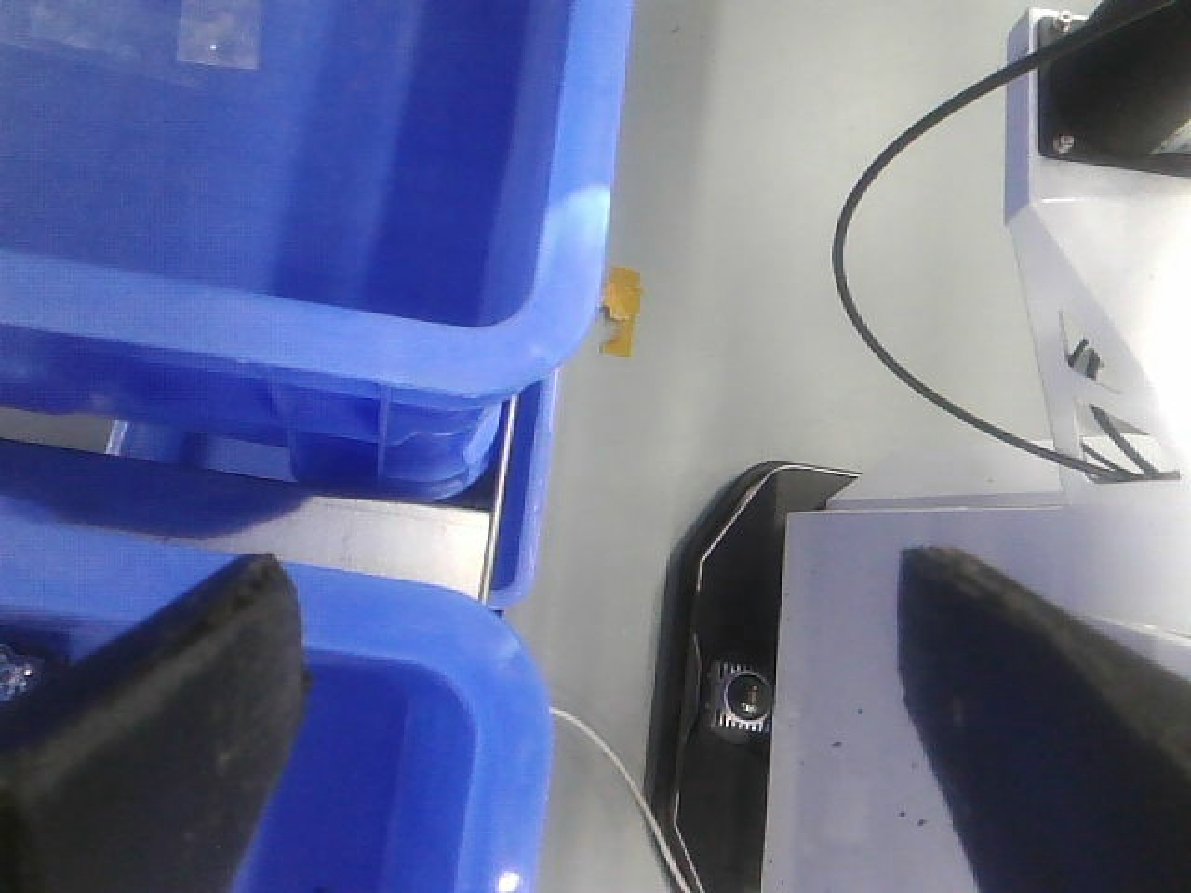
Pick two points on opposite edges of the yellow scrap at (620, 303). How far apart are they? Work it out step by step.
Actual size ≈ 12.2 cm
Edges: (611, 354), (628, 268)
Size in pixels = √((628 − 611)² + (354 − 268)²) = 88 px
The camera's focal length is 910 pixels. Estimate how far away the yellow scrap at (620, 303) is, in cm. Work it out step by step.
Depth = focal length × actual size ÷ size in pixels = 910 × 12.2 ÷ 88 = 126.2 cm
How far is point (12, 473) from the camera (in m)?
0.293
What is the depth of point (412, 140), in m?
0.381
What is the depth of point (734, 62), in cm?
131.7
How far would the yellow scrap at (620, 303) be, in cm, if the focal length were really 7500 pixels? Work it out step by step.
Depth = focal length × actual size ÷ size in pixels = 7500 × 12.2 ÷ 88 = 1039.8 cm
